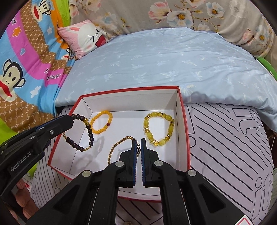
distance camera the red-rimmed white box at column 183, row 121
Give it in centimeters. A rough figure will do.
Around 15 cm
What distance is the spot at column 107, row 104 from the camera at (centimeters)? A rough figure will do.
Around 25 cm
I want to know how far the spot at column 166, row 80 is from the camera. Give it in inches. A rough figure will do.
Around 10 in
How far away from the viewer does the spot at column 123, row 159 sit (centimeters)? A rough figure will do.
Around 9 cm
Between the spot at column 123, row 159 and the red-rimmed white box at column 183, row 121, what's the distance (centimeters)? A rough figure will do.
Around 10 cm
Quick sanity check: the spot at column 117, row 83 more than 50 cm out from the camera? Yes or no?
No
